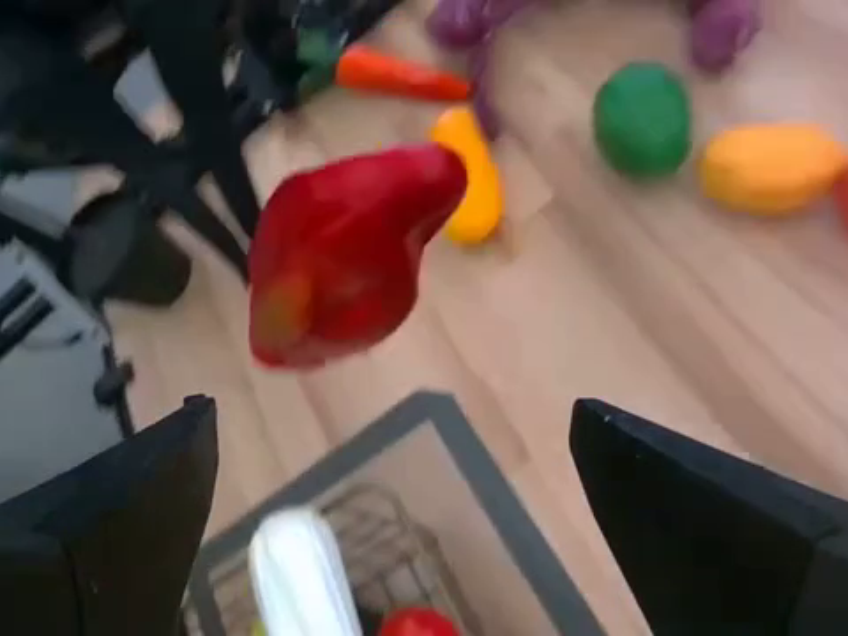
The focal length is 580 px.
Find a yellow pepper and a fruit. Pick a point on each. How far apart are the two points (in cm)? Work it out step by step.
Yellow pepper: pixel (456, 115), depth ≈ 47.6 cm
Fruit: pixel (642, 106), depth ≈ 38.7 cm
Gap across the image ≈ 11.3 cm
Depth gap = 47.6 - 38.7 = 8.9 cm
Straight-line distance = √(gap across the image² + depth gap²) = √(11.3² + 8.9²) = 14.4 cm
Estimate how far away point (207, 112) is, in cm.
16.1
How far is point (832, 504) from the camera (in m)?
0.066
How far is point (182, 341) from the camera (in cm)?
61.5
